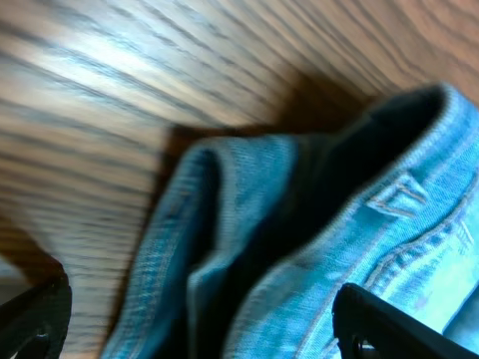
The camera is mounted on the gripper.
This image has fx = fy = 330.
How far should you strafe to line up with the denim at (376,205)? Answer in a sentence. The left/right gap between the gripper fingers and the denim at (376,205) measures 4.8 centimeters right.
